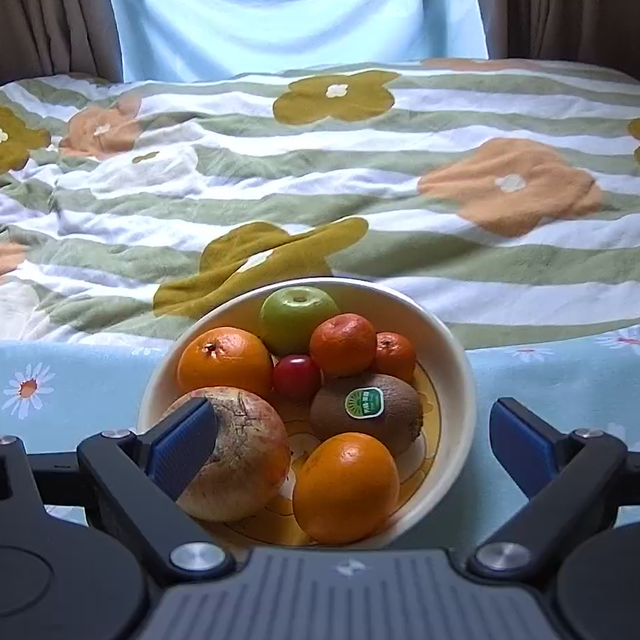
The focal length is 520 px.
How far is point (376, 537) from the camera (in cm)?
22.8
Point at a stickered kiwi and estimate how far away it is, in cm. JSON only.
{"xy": [367, 416], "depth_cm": 27.1}
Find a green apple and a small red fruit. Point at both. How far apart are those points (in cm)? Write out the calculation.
Green apple: pixel (298, 316), depth ≈ 31.9 cm
Small red fruit: pixel (297, 377), depth ≈ 30.1 cm
Difference in the image plane ≈ 3.5 cm
Depth difference = 31.9 − 30.1 = 1.8 cm
Straight-line distance = √(difference in the image plane² + depth difference²) = √(3.5² + 1.8²) = 3.9 cm
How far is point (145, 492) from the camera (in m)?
0.072
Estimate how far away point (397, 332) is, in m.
0.341
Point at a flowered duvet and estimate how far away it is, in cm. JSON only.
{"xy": [272, 182], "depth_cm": 88.7}
